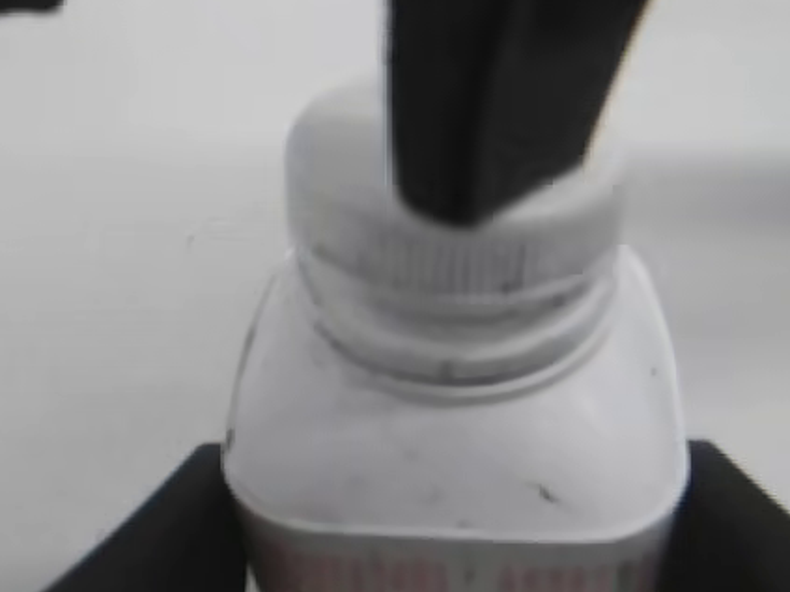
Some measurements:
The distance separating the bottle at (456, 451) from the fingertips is 1.0 inches.
